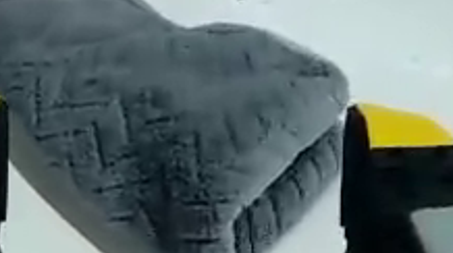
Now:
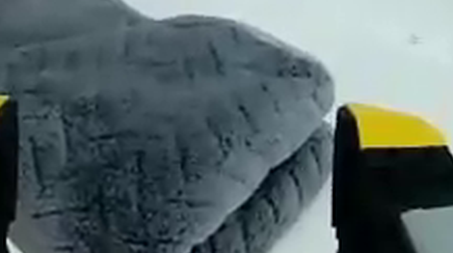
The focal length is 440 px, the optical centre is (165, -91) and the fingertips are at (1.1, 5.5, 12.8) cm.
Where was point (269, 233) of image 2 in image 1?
[295, 209]
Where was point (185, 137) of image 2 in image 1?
[233, 120]
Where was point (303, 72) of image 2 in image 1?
[324, 72]
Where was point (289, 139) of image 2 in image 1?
[316, 126]
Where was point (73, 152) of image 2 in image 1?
[133, 133]
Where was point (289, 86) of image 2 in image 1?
[313, 83]
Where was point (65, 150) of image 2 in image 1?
[125, 132]
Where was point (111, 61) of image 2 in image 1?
[158, 59]
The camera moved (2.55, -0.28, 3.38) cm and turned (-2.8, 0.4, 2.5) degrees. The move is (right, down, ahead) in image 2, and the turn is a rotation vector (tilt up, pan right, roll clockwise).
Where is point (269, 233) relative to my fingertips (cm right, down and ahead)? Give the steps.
Same point in image 1: (295, 209)
Lens distortion: too large to triangulate
Estimated depth ~ 15.1 cm
Right of the camera ~ 4.6 cm
Down from the camera ~ 14.3 cm
From the fingertips = (right, down, depth) - fingertips = (4.6, 14.3, 15.1) - (1.1, 5.5, 12.8) = (3.5, 8.8, 2.3) cm
Would the fingertips close on that exact spot? no
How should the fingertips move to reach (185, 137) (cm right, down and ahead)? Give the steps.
Same point in image 1: (233, 120)
Lens distortion: too large to triangulate
Estimated depth ~ 15.4 cm
Right of the camera ~ 0.8 cm
Down from the camera ~ 8.9 cm
From the fingertips = (right, down, depth) - fingertips = (0.8, 8.9, 15.4) - (1.1, 5.5, 12.8) = (-0.3, 3.4, 2.6) cm
Would the fingertips close on that exact spot? no
